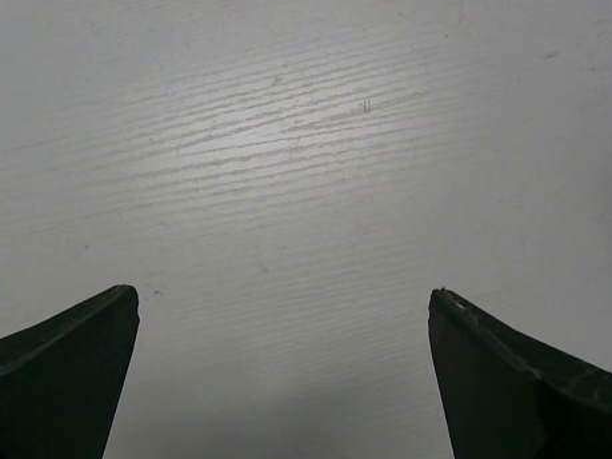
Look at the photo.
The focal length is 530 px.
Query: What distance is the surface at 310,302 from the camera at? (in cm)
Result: ~26.6 cm
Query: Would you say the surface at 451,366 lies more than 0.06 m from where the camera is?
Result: yes
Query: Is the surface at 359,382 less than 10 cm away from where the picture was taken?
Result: no
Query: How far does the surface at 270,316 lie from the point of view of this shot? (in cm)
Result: ~26.4 cm
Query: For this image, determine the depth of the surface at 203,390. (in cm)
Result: ~26.0 cm
